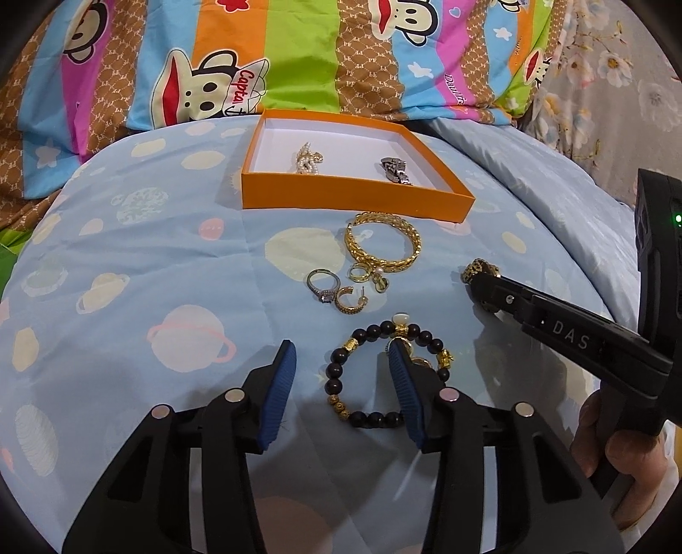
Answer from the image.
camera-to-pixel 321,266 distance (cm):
17.0
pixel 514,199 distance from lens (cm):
33.8
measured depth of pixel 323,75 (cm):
40.0
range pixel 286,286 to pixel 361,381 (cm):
7.0
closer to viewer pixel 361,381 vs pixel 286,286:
pixel 361,381
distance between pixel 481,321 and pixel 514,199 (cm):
29.2
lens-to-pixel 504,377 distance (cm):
13.7
